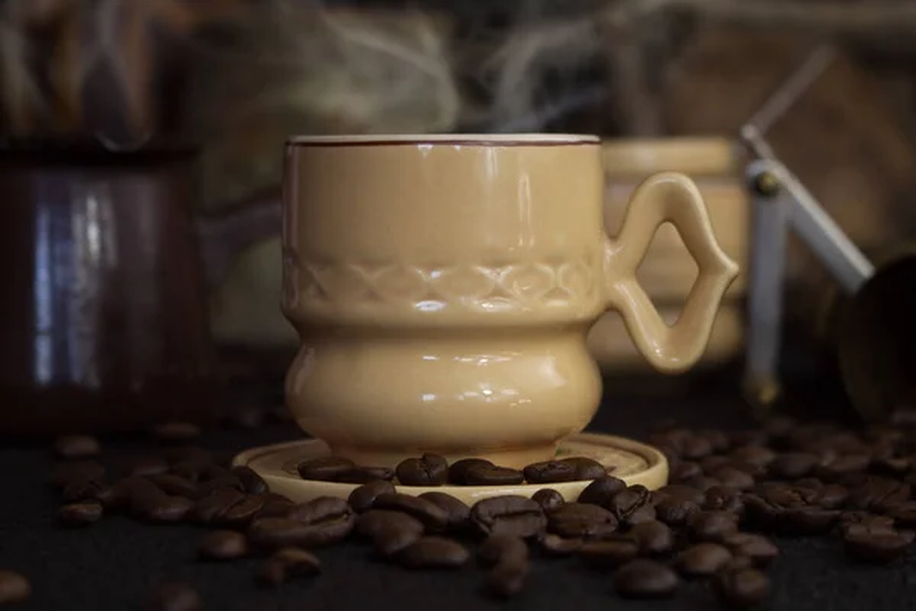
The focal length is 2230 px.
Input: How far is the coffee bean at [414, 509] from me, looking through this camera? Roughly is fine. Don't use digits.
Output: Thirty-seven centimetres
Input: How far is the cup rim at [446, 139] from me, looking through this camera? Roughly is fine. Don't use digits.
Output: Thirty-nine centimetres
Input: How far is pixel [373, 483] from me, looking through this camera? Roughly is fine. Don't use digits.
Output: Thirty-eight centimetres
Input: How far is the ceramic saucer from me, looking through this camera? Roughly is fine. Don't use digits.
Output: Forty-three centimetres
Input: How far is the cup handle at [632, 252] from me, looking through this camera? Roughly is fine. Don't use digits.
Output: Forty-one centimetres
Input: How far is the beige ceramic cup at [469, 290] from me, looking through this camera? Roughly is fine. Don't use digits.
Output: Thirty-nine centimetres
Input: From the camera's point of view, which is nearer: pixel [112, 203] or pixel [412, 517]?
Output: Pixel [412, 517]
